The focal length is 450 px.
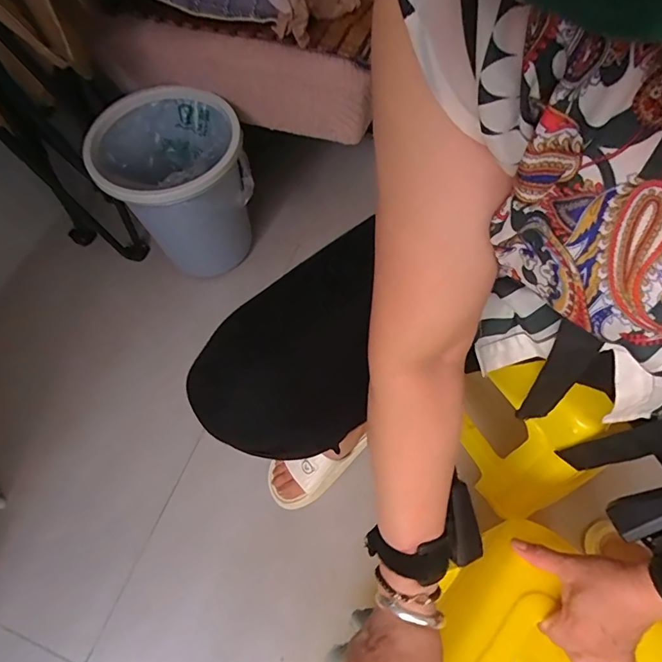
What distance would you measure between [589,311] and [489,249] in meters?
0.06

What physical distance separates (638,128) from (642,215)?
3.7 centimetres

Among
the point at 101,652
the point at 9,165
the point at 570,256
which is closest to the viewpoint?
the point at 570,256

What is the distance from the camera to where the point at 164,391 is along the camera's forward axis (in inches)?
33.19

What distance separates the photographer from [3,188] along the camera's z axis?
789 mm

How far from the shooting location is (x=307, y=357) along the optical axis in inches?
16.23

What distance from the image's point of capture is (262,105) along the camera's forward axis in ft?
2.38

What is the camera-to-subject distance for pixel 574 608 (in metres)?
0.38

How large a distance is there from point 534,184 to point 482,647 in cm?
39.8

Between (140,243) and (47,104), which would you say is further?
(140,243)

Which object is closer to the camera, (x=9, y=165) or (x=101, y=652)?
(x=101, y=652)

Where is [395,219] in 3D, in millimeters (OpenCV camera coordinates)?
(37, -64, 255)

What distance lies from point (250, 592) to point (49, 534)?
33.3 cm

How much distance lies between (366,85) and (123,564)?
32.23 inches

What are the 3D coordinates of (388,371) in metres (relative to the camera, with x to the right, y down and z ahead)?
(0.039, 0.028, 0.303)

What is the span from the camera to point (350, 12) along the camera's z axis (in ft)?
2.40

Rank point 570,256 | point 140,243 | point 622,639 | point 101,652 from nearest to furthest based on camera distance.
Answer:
point 570,256, point 622,639, point 101,652, point 140,243

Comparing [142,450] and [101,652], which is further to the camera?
[142,450]

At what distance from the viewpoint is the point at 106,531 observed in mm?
705

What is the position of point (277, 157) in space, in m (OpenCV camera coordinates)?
(-0.102, -0.330, 0.857)

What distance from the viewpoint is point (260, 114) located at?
2.428ft

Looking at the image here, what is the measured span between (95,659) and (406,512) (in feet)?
1.94

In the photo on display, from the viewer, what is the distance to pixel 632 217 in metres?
0.19
